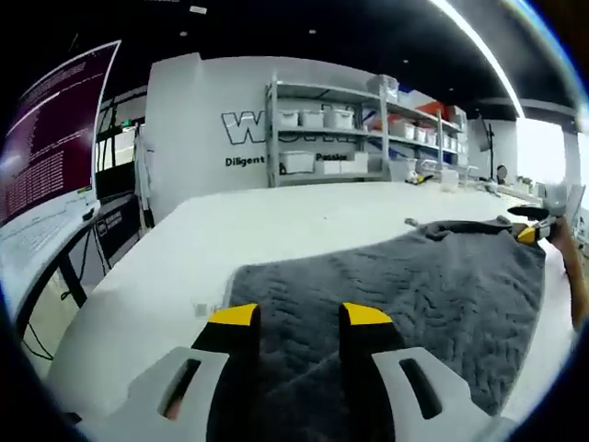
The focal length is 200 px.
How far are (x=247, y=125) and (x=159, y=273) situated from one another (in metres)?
2.573

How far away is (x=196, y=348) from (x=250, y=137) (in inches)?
106.84

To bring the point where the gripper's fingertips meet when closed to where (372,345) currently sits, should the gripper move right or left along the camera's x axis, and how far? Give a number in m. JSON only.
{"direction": "right", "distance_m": 0.037}

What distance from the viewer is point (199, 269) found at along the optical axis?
0.864 ft

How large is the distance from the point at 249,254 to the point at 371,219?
307 mm

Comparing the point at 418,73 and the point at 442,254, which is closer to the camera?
the point at 442,254

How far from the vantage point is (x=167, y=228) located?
449 millimetres

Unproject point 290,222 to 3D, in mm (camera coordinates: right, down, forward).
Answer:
(-18, 6, 468)

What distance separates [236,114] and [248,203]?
2.191 m

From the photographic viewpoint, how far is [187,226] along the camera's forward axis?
459 mm

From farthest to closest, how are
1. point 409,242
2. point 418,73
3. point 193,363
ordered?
point 418,73 > point 409,242 > point 193,363

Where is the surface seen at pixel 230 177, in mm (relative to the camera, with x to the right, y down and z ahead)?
(-917, -580, 2502)

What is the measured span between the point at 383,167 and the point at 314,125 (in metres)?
1.073

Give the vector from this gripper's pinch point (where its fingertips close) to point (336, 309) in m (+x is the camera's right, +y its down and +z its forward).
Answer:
(0.041, 0.040, 0.055)

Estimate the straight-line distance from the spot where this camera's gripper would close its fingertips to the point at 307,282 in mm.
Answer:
107

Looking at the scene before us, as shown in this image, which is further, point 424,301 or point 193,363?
point 424,301

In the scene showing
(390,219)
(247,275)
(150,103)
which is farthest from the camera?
(150,103)

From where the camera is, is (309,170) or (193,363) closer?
(193,363)

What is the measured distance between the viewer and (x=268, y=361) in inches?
4.75

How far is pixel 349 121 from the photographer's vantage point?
216.1 centimetres

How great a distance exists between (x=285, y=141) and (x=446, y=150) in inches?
123.44

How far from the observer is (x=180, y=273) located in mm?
248

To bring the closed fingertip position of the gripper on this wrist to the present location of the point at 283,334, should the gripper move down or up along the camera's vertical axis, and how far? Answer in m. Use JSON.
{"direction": "down", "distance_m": 0.050}

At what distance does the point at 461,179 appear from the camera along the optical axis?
956mm

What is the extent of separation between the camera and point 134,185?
5.564ft

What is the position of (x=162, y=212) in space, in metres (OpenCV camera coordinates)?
(-1.856, -0.105, 2.203)

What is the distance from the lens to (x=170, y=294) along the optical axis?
20.1cm
